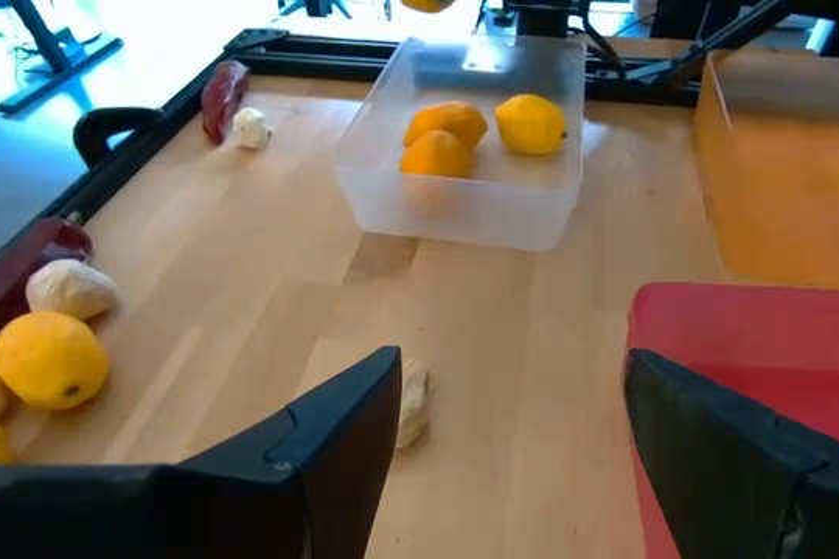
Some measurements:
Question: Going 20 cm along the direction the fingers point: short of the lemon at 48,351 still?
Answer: no

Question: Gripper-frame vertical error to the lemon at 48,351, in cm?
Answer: 7.9 cm down

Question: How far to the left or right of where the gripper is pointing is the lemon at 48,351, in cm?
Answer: 25.3 cm left

